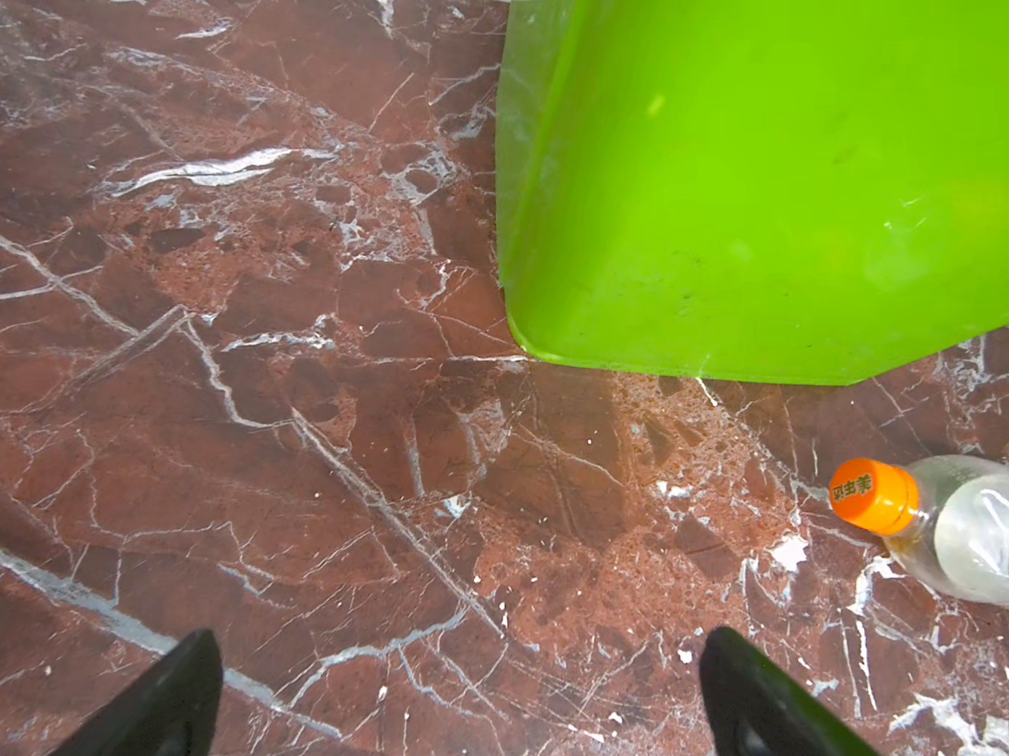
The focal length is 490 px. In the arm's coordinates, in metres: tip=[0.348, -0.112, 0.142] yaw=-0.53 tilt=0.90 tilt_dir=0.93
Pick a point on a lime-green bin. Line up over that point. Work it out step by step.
Lime-green bin: pixel (824, 159)
Spot straight below the gripper: (415, 638)
Error right in the picture ≈ 0.100 m
Error up in the picture ≈ 0.116 m
Picture right, in the arm's axes = (cos(yaw), sin(yaw)) = (cos(-0.53), sin(-0.53)) = (0.863, -0.506)
Picture up, in the arm's axes = (-sin(yaw), cos(yaw)) = (0.506, 0.863)
Move = error right × picture right + error up × picture up = 0.100 × (0.863, -0.506) + 0.116 × (0.506, 0.863) = (0.145, 0.050) m
New position = tip + move = (0.348, -0.112) + (0.145, 0.050) = (0.493, -0.062) m
Distance to move = √(0.145² + 0.050²) = 0.153 m
Lined up before moving (within 0.02 m)? 0.153 ≥ 0.02, so no
